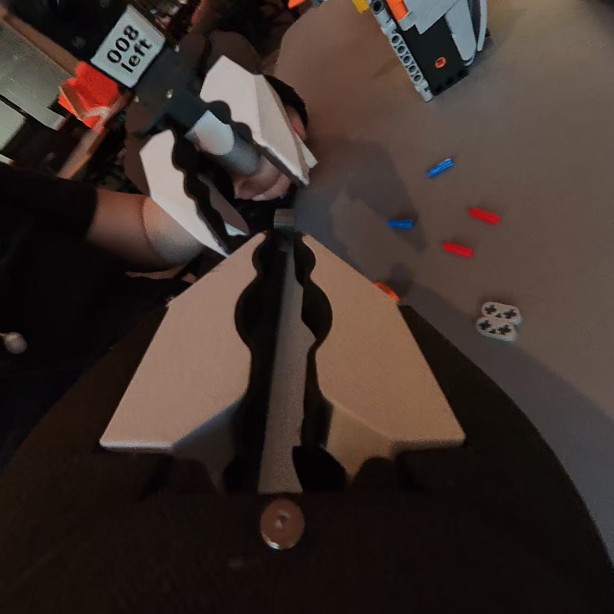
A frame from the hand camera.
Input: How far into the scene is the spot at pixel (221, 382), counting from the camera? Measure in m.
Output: 0.077 meters
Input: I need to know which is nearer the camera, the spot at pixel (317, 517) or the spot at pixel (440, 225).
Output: The spot at pixel (317, 517)
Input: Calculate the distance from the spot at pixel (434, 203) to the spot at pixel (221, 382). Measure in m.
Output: 0.187 meters
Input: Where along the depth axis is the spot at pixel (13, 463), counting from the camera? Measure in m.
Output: 0.062 meters
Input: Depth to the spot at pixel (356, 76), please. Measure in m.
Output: 0.348 meters
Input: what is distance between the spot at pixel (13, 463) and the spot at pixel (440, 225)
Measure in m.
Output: 0.205 meters
